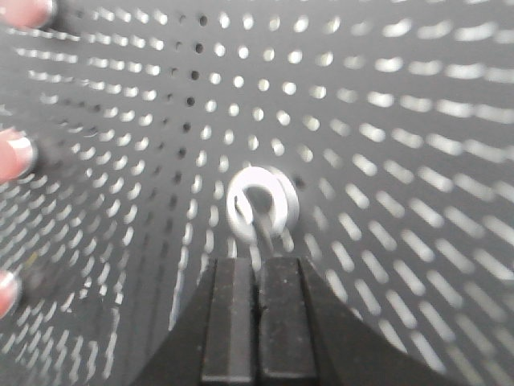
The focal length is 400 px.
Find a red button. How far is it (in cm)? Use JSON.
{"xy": [17, 149], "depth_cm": 31.3}
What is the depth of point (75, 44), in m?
0.303
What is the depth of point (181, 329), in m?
0.079
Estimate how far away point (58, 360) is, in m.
0.347
